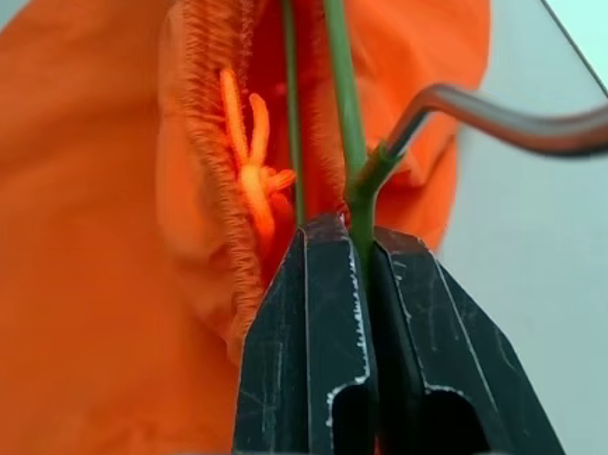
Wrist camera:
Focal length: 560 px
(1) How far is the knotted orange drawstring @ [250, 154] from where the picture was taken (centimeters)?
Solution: 13.7
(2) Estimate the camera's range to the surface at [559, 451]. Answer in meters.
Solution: 0.056
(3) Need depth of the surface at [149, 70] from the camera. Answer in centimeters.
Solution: 27.1
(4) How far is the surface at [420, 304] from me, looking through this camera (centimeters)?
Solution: 6.8
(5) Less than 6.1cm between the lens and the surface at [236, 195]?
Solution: no
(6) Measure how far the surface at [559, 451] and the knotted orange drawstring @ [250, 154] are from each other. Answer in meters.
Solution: 0.099
